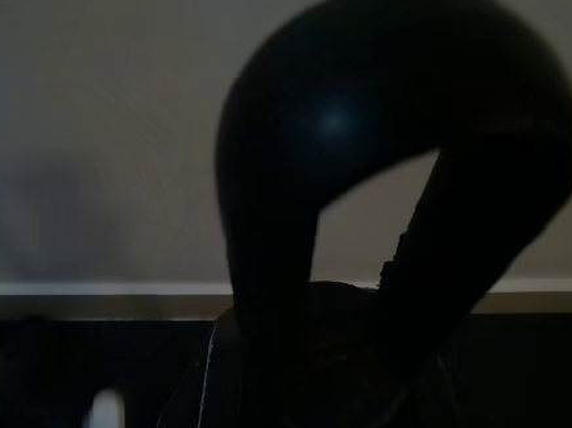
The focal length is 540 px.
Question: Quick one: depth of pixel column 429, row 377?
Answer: approx. 74 mm

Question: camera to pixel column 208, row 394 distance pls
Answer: approx. 71 mm

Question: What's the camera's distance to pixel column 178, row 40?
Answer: approx. 346 mm

